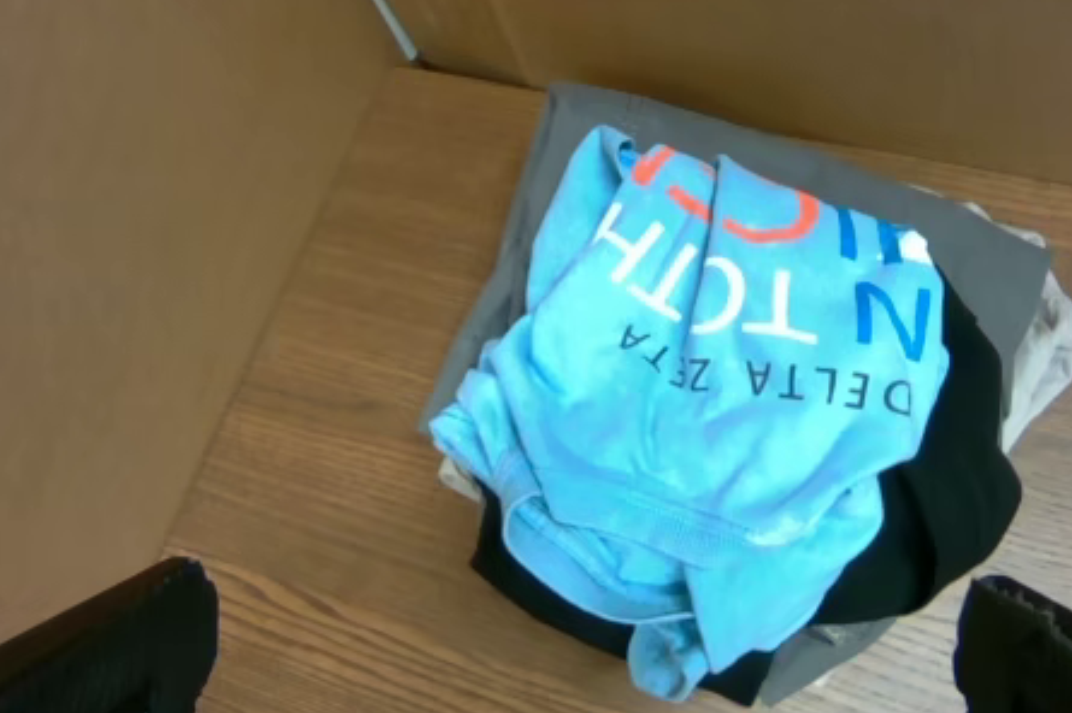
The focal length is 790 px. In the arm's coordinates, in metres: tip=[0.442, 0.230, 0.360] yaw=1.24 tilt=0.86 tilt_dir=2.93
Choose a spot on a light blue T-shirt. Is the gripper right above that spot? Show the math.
Light blue T-shirt: pixel (680, 420)
Going straight down, the gripper lands at: (666, 639)
Error right in the image ~ 0.008 m
Error up in the image ~ 0.086 m
Image right, in the arm's axes = (cos(yaw), sin(yaw)) = (cos(1.24), sin(1.24)) = (0.325, 0.946)
Image up, in the arm's axes = (-sin(yaw), cos(yaw)) = (-0.946, 0.325)
Move = error right * image right + error up * image up = 0.008 * (0.325, 0.946) + 0.086 * (-0.946, 0.325) = (-0.079, 0.036) m
Goal = tip + move = (0.442, 0.230) + (-0.079, 0.036) = (0.363, 0.266) m
Distance to move = sqrt((-0.079)**2 + 0.036**2) = 0.087 m
Lined up (within 0.02 m)? 0.087 >= 0.02, so no
